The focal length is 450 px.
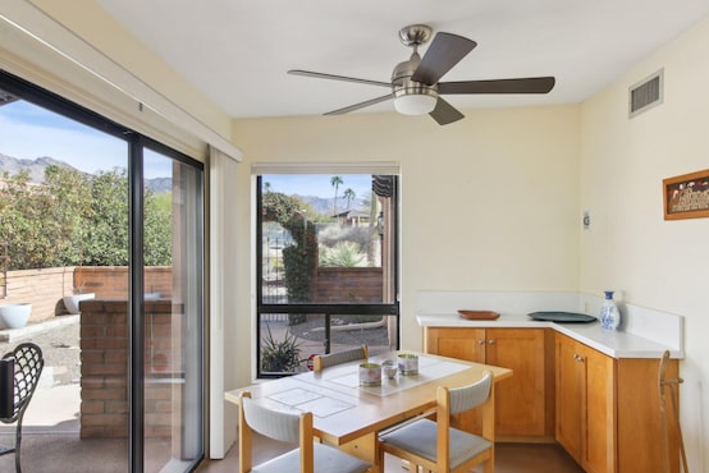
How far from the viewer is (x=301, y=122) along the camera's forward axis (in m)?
3.66

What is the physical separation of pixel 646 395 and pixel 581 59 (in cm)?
188

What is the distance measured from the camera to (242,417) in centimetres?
184

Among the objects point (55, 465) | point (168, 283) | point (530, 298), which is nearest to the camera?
point (55, 465)

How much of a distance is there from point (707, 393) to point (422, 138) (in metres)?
2.40

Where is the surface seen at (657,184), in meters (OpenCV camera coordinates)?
(1.69, -0.29, 2.50)

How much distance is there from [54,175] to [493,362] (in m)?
2.75

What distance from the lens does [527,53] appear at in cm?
244

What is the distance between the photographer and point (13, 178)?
1.62 m

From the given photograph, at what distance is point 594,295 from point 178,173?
9.83ft

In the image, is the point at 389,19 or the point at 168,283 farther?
the point at 168,283

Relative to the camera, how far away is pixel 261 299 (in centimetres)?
381

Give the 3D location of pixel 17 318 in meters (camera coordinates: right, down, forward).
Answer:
(-1.21, 0.30, 1.62)

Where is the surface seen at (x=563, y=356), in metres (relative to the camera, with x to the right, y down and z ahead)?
(1.38, 0.79, 2.94)

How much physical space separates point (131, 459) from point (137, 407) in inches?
10.6

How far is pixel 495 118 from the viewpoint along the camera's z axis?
3506 millimetres

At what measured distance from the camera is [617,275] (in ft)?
9.49

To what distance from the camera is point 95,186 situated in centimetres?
211

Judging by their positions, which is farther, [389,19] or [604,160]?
[604,160]

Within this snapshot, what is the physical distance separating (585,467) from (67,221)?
3049 millimetres

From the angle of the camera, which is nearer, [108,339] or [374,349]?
[108,339]

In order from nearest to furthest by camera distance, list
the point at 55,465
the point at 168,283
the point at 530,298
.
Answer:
the point at 55,465 < the point at 168,283 < the point at 530,298

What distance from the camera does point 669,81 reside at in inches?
93.5
